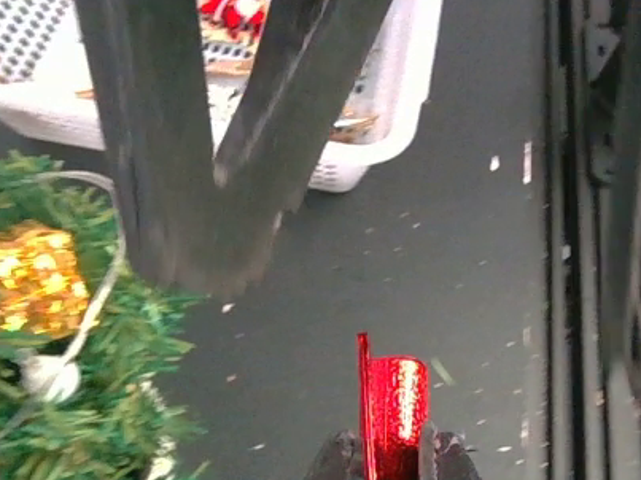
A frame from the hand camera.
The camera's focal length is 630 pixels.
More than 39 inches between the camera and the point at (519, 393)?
No.
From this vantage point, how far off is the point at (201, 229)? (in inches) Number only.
2.9
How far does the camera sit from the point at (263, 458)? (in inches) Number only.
16.4
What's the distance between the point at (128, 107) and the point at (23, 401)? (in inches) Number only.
6.1
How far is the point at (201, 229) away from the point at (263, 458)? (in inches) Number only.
14.6
